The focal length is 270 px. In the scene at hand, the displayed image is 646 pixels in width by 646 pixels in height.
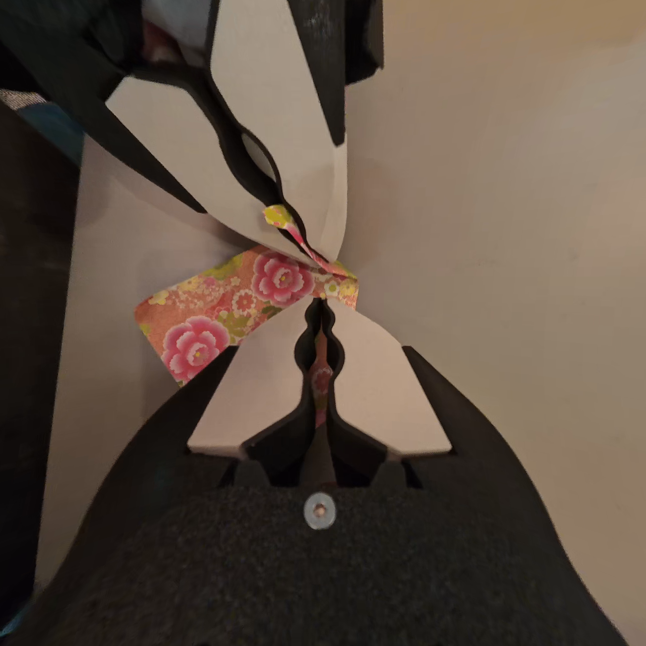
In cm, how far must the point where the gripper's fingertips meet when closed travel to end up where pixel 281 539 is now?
10.8

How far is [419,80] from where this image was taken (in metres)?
0.17

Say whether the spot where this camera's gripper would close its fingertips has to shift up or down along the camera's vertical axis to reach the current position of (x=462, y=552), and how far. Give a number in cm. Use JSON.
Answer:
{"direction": "down", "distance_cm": 4.8}

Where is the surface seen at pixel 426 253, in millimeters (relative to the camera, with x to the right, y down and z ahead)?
(58, -39, 153)

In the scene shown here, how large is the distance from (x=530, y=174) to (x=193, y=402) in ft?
0.69

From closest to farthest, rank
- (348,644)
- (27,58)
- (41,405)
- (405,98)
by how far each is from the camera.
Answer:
(348,644)
(27,58)
(41,405)
(405,98)

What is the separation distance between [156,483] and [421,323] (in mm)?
131

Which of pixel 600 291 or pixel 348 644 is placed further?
pixel 600 291

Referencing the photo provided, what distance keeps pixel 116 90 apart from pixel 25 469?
17.1 cm

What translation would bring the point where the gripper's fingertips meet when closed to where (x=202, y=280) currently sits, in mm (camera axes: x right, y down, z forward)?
(-63, -12, 2)

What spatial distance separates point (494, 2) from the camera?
0.571 ft

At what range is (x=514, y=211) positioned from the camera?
0.516 feet

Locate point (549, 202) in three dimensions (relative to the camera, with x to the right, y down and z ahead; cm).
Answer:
(13.3, -7.1, 15.9)

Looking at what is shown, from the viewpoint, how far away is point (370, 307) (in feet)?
0.48

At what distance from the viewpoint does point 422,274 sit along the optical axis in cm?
15.1

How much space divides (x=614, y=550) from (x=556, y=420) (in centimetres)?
6.7

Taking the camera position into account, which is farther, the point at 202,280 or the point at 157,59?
the point at 202,280

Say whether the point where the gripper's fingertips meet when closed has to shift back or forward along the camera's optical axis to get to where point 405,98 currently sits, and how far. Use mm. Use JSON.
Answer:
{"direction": "forward", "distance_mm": 21}

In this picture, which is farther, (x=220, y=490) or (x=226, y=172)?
(x=226, y=172)

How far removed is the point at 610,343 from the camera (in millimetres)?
150

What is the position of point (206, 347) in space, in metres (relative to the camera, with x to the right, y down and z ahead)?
(-0.060, 0.013, 0.140)

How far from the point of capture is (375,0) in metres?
0.07

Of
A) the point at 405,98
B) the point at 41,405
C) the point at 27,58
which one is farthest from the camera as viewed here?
the point at 405,98

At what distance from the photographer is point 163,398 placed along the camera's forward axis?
0.14m

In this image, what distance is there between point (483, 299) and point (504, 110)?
11.9 cm

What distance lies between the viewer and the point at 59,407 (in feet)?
0.44

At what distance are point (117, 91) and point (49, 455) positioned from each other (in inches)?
6.26
